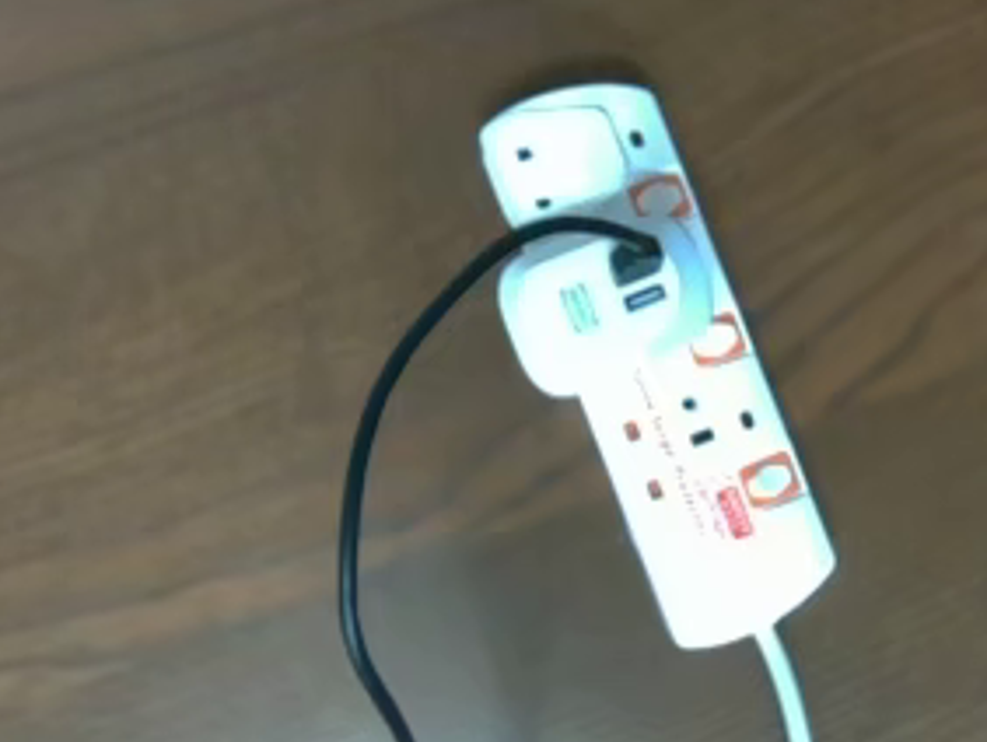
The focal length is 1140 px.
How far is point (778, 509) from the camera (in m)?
0.41
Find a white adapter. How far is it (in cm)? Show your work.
Pixel: (631, 334)
Opposite edges: (535, 96), (749, 636)
Size in the image = sqrt((749 - 535)^2 + (636 - 96)^2) = 581 px
True size: about 20.9 cm
Distance = focal length * true size / size in the image = 1140 * 20.9 / 581 = 41.0 cm
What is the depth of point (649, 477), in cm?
40.8
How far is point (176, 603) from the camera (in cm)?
44.2
